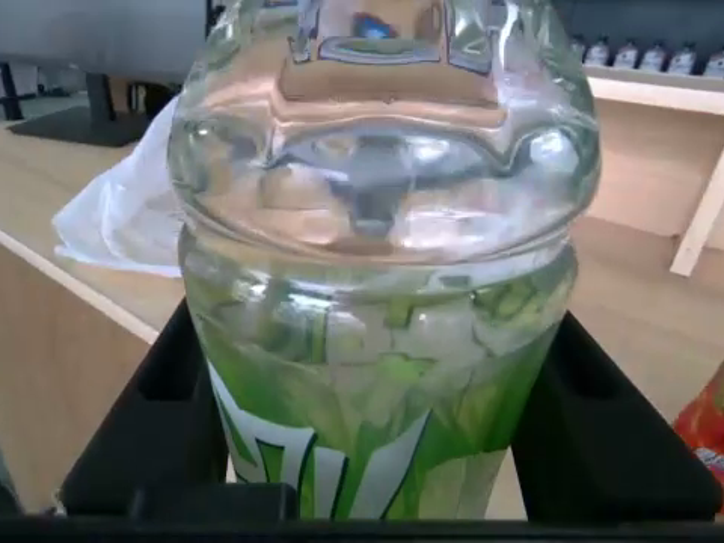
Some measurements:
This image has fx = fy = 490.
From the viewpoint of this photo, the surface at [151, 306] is 42 centimeters away.
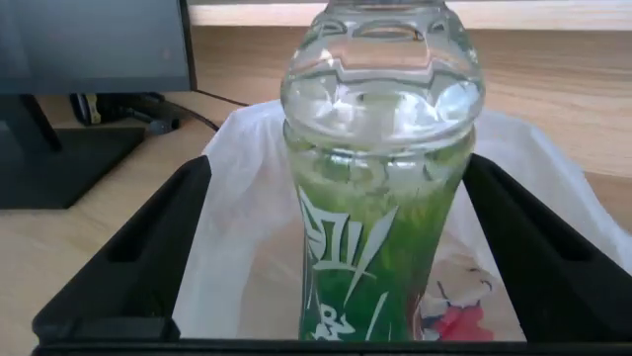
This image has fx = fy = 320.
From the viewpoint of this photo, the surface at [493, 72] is 35 centimeters away.
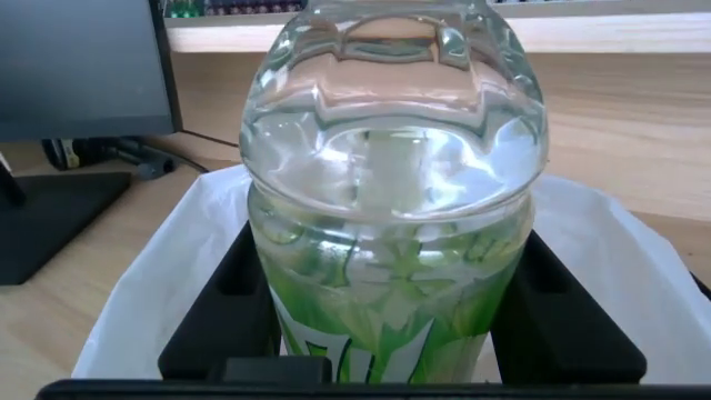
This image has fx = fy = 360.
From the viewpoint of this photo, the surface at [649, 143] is 31 centimeters away.
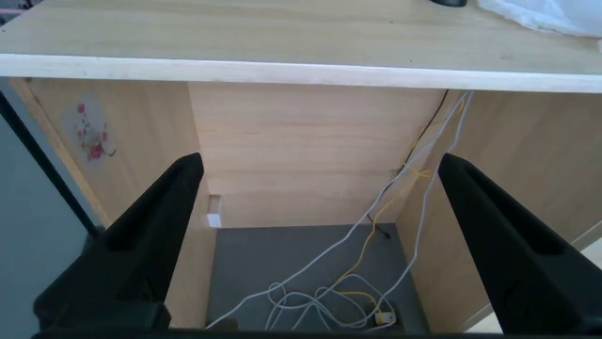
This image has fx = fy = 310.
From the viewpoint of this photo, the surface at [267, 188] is 110 centimeters away.
